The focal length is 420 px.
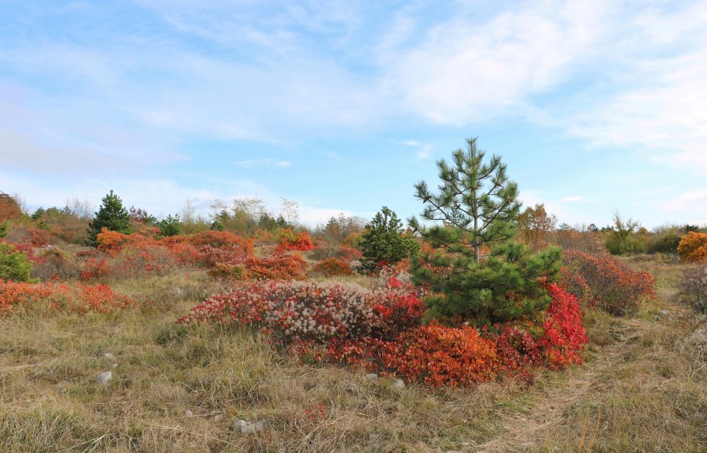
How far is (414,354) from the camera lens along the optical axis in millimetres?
4660

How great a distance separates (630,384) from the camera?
429 centimetres

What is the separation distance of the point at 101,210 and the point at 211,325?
19.0 m

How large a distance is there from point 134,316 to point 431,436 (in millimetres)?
5407

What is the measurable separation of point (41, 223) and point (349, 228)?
19.6 m

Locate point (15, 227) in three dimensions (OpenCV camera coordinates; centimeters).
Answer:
(-1707, 6, 2136)

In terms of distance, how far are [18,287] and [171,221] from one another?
1883cm

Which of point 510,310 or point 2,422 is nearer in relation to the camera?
point 2,422

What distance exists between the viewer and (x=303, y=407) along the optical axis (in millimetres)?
3836

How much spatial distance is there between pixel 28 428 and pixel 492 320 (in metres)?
4.91

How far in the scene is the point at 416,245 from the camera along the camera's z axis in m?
14.6

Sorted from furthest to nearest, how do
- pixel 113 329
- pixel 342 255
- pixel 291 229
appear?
pixel 291 229
pixel 342 255
pixel 113 329

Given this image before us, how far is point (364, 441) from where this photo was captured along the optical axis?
11.3 feet

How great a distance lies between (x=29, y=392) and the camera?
399cm

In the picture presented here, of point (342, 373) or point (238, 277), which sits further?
point (238, 277)

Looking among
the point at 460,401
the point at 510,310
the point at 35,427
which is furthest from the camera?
the point at 510,310

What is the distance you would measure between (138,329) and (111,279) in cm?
526

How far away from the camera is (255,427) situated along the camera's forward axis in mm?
3559

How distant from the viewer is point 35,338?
5621 mm

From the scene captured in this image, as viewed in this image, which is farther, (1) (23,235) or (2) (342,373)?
(1) (23,235)

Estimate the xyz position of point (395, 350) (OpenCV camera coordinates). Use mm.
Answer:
(478, 1402, 4773)

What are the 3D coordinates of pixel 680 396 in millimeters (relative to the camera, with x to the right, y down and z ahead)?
(3061, 1594, 3951)

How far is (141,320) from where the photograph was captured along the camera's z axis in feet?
22.7
